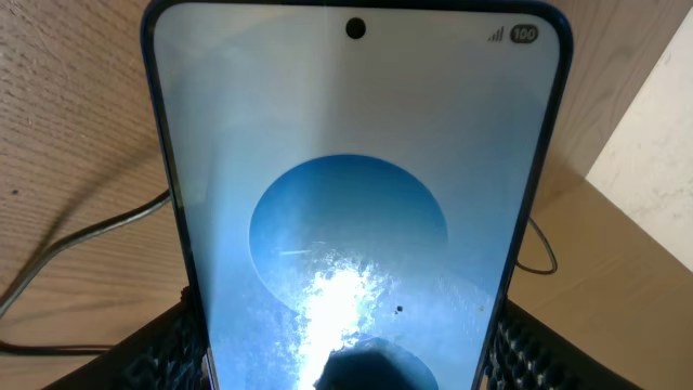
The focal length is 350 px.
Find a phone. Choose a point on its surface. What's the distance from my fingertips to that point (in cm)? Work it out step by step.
Where the fingertips would meet: pixel (345, 319), depth ≈ 9.5 cm
Phone: pixel (354, 113), depth ≈ 6.8 cm
Forward = object depth − fingertip depth = 6.8 − 9.5 = -2.7 cm
Right of the fingertips ≈ 0.2 cm
Down from the fingertips ≈ -5.0 cm
Straight-line distance = √(forward² + right² + down²) = √((-2.7)² + 0.2² + (-5.0)²) = 5.7 cm
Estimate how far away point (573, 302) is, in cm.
74.1
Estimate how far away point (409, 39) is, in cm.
6.3
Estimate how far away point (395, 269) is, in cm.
8.2
